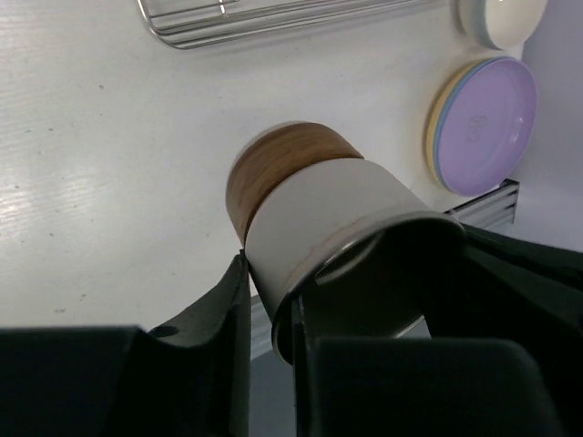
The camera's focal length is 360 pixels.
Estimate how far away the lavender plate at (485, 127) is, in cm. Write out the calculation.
Actual span ≈ 19.6 cm
Edges: (454, 191), (519, 61)
Span in pixels = √((519 − 454)² + (191 − 61)²) = 145 px
Depth = focal length × actual span / span in pixels = 360 × 19.6 / 145 = 48.7 cm
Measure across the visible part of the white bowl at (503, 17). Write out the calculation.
Actual span ≈ 9.8 cm
Edges: (462, 25), (537, 25)
Span in pixels = 537 − 462 = 75 px
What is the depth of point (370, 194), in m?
0.12
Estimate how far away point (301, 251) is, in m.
0.11
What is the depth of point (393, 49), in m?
0.43
